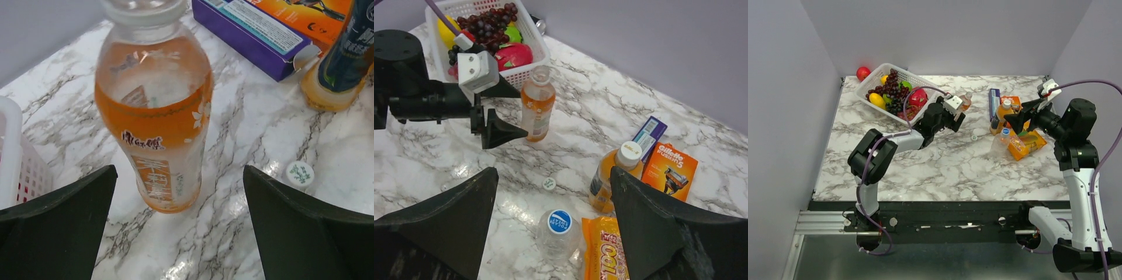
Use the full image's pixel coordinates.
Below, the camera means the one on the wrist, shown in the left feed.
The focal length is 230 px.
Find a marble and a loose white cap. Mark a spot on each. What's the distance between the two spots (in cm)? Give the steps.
Marble: pixel (246, 116), depth ≈ 29.2 cm
Loose white cap: pixel (300, 172), depth ≈ 24.3 cm
Offset across the image ≈ 8.0 cm
Depth offset = 29.2 - 24.3 = 4.9 cm
Straight-line distance = √(offset across the image² + depth offset²) = √(8.0² + 4.9²) = 9.4 cm
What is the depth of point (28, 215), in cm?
6.9
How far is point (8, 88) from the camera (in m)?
0.369
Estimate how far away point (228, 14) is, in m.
0.319
